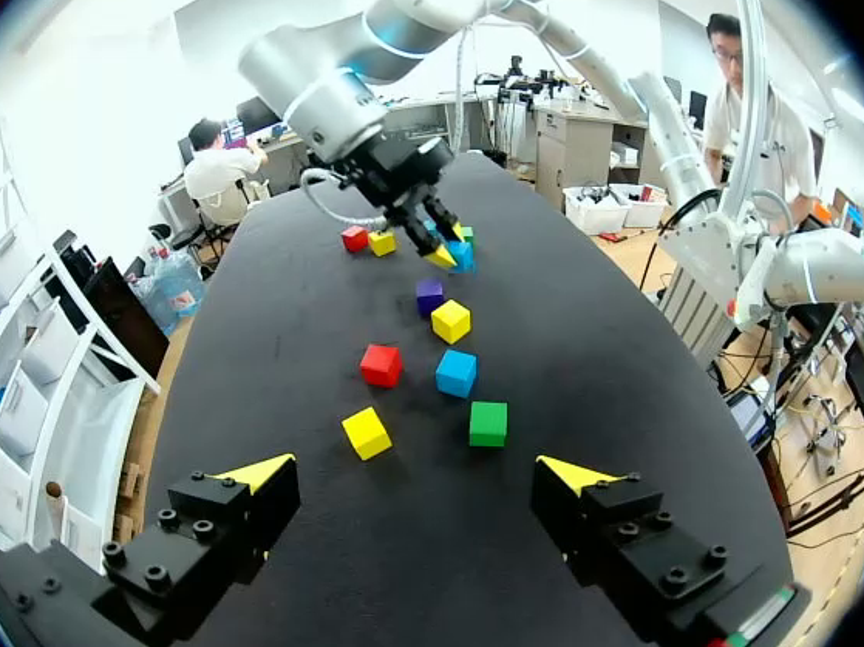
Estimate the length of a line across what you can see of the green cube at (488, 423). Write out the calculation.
Actual size ≈ 3.7 cm
Edges: (488, 403), (488, 447)
Apparent size = 447 - 403 = 44 px
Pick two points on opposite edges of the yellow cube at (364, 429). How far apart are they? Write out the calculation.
Actual size ≈ 3.8 cm
Edges: (356, 415), (377, 453)
Apparent size = √((377 - 356)² + (453 - 415)²) = 43 px
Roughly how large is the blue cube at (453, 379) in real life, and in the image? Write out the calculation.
Actual size ≈ 4.1 cm
Edges: (450, 394), (461, 353)
Apparent size = √((461 - 450)² + (394 - 353)²) = 42 px
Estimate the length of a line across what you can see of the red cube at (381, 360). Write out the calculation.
Actual size ≈ 3.9 cm
Edges: (378, 384), (384, 346)
Apparent size = √((384 - 378)² + (384 - 346)²) = 38 px
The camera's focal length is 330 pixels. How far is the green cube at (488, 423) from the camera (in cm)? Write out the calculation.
Distance from the camera = focal length × actual size / apparent size = 330 × 3.7 / 44 = 27.8 cm
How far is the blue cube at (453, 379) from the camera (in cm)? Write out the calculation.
Distance from the camera = focal length × actual size / apparent size = 330 × 4.1 / 42 = 32.2 cm
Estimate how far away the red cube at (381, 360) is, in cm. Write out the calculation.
Distance from the camera = focal length × actual size / apparent size = 330 × 3.9 / 38 = 33.9 cm
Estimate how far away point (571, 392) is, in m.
0.293
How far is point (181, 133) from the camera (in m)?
2.170
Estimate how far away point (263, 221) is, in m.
0.702
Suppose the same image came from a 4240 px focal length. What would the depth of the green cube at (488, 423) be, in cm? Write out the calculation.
Distance from the camera = focal length × actual size / apparent size = 4240 × 3.7 / 44 = 356.5 cm
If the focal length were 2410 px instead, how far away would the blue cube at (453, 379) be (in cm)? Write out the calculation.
Distance from the camera = focal length × actual size / apparent size = 2410 × 4.1 / 42 = 235.3 cm
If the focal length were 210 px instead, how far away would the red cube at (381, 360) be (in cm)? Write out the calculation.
Distance from the camera = focal length × actual size / apparent size = 210 × 3.9 / 38 = 21.6 cm
